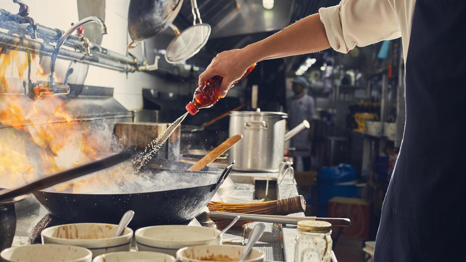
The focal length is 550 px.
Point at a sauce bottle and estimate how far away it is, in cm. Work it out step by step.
Location: (209, 92)
Edge pixels: (186, 109), (254, 64)
Size in pixels = √((254 − 186)² + (109 − 64)²) = 82 px
Actual size ≈ 20.1 cm
Depth = focal length × actual size / size in pixels = 550 × 20.1 / 82 = 134.8 cm
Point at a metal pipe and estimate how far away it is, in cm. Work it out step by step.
Location: (67, 35)
Edge pixels: (48, 79), (96, 16)
Size in pixels = √((96 − 48)² + (79 − 16)²) = 79 px
Actual size ≈ 25.2 cm
Depth = focal length × actual size / size in pixels = 550 × 25.2 / 79 = 175.4 cm
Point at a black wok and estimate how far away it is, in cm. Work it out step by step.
Location: (138, 202)
Edge pixels: (49, 212), (216, 191)
Size in pixels = √((216 − 49)² + (212 − 191)²) = 168 px
Actual size ≈ 36.4 cm
Depth = focal length × actual size / size in pixels = 550 × 36.4 / 168 = 119.2 cm
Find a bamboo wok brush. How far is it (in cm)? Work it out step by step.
Location: (257, 209)
Edge pixels: (209, 211), (305, 204)
Size in pixels = √((305 − 209)² + (211 − 204)²) = 96 px
Actual size ≈ 24.7 cm
Depth = focal length × actual size / size in pixels = 550 × 24.7 / 96 = 141.5 cm
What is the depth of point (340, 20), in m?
1.303
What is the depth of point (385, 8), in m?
1.268
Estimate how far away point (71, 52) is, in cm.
195.2
